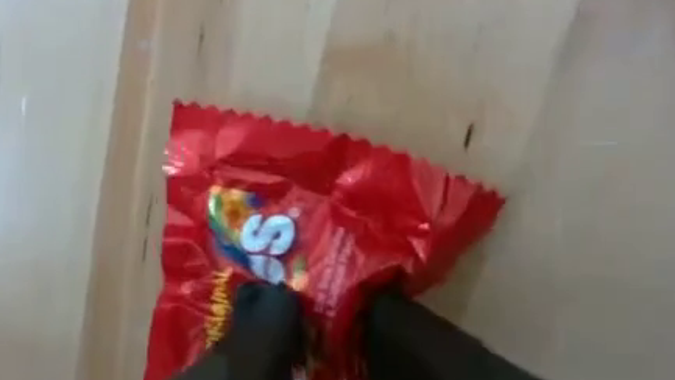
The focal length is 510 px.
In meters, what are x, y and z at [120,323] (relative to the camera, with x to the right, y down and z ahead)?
(-0.057, 0.035, 0.125)

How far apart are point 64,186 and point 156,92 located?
35 millimetres

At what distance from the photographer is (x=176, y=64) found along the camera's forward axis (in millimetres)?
110

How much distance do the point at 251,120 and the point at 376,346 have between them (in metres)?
0.050

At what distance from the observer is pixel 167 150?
105mm

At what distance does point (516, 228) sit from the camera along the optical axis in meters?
0.106

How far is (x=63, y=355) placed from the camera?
130mm

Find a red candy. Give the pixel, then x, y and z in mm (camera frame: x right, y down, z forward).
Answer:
[304, 267], at (-6, 15, 95)

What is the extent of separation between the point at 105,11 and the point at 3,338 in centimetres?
9.5

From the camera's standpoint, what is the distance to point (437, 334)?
0.080 metres

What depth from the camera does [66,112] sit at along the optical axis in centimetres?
11.7

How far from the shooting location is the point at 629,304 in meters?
0.106

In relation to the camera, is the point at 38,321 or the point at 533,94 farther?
the point at 38,321

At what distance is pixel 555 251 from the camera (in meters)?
0.106

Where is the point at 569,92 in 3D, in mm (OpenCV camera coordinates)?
(43, -18, 100)

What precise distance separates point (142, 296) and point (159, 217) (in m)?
0.022
